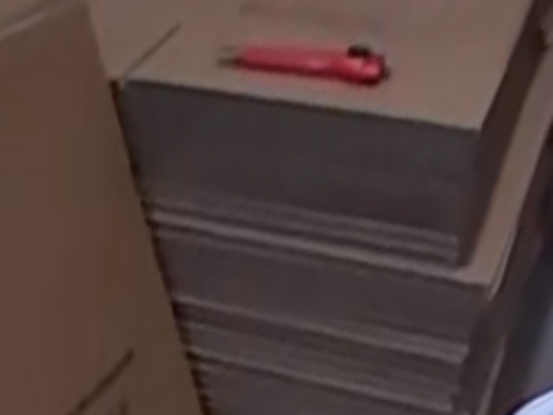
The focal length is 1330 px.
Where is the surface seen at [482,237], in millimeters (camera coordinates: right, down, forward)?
(166, 24, 1104)

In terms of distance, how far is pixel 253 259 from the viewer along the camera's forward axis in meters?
1.182

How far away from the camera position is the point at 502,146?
3.921ft

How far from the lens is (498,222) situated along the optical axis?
1143 millimetres

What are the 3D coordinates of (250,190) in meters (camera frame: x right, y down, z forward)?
(-0.023, -0.015, 1.177)

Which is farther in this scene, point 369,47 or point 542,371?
point 542,371

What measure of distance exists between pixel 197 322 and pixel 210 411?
3.21 inches

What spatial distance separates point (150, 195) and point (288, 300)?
0.172 m

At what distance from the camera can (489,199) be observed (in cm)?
115.2

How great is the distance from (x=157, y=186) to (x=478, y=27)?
13.35 inches

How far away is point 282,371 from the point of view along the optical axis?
1186mm

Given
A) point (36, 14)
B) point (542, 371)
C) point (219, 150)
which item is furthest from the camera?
point (542, 371)

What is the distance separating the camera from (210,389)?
1174 millimetres

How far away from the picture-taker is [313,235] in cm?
120.7

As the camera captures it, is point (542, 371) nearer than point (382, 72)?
No

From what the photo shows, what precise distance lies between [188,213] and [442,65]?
26.3cm

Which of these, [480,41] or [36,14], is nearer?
[36,14]

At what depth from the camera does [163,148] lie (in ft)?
3.633

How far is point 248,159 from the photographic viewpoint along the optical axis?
116.3 cm

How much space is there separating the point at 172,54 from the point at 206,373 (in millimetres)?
279

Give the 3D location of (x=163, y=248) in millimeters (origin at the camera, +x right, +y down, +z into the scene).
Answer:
(-95, 35, 1128)

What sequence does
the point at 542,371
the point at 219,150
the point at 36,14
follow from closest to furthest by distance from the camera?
1. the point at 36,14
2. the point at 219,150
3. the point at 542,371

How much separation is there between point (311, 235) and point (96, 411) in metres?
0.285
